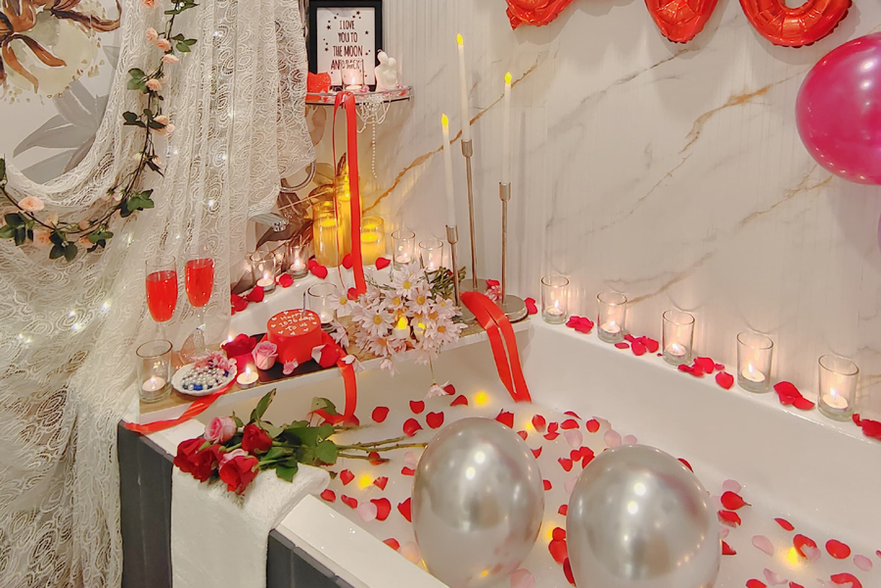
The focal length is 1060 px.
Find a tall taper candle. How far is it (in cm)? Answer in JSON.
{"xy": [448, 173], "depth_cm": 214.9}
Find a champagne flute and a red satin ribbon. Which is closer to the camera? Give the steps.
Champagne flute: pixel (200, 290), depth ≈ 188.2 cm
Red satin ribbon: pixel (352, 183), depth ≈ 216.4 cm
Compare the depths: 188.2 < 216.4
Closer: champagne flute
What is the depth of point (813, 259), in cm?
186.4
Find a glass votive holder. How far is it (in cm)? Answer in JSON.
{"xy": [837, 387], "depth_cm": 184.5}
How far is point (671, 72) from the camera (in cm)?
197.3
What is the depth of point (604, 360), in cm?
214.1
